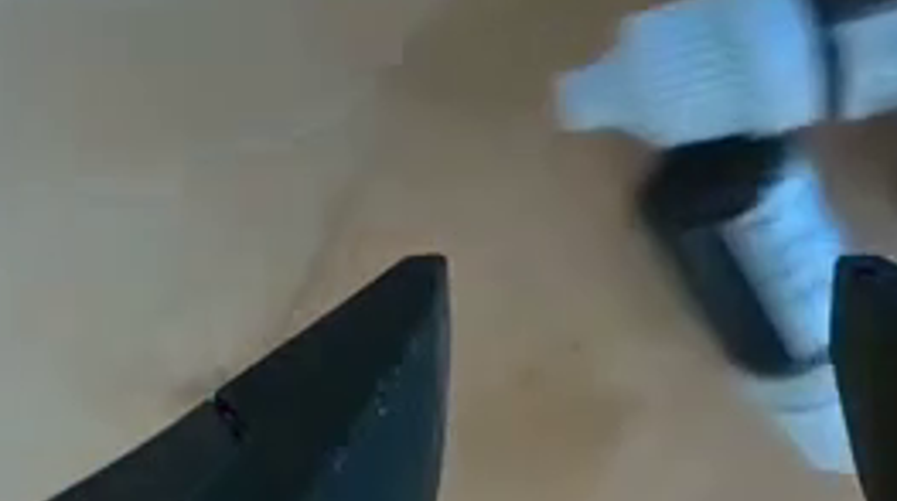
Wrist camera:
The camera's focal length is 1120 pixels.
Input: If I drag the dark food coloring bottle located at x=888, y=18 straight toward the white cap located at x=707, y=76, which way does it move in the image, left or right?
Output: left
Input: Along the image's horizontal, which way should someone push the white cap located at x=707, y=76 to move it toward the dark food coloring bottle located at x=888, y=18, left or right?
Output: right
